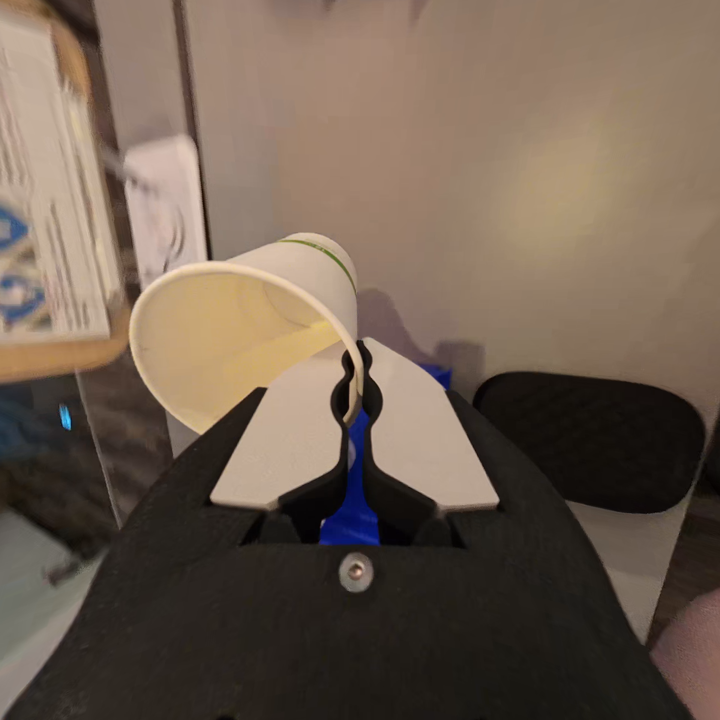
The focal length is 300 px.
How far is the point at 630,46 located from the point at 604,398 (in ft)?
0.903

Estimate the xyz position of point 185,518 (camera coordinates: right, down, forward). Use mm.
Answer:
(-35, 31, 60)

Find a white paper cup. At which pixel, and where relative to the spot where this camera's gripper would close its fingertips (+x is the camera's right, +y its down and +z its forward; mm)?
(249, 327), offset (-57, -9, 15)

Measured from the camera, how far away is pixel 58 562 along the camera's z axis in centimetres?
297.9

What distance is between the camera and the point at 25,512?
3.710 m

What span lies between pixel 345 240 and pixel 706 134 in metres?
0.304

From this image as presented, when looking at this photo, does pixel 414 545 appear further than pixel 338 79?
No

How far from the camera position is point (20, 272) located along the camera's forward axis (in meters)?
0.297

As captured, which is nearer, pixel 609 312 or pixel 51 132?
pixel 609 312

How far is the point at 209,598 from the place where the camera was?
4.6 cm

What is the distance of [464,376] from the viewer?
1.110ft

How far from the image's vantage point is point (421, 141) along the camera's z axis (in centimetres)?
30.0

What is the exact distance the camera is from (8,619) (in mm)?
2235

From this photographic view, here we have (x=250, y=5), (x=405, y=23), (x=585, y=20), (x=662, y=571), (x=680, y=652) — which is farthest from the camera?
(x=250, y=5)

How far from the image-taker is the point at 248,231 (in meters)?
0.413

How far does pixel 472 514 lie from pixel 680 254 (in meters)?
0.318

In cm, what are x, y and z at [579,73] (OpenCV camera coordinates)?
(17.6, -22.9, 24.2)

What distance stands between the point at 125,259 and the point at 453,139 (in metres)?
1.944
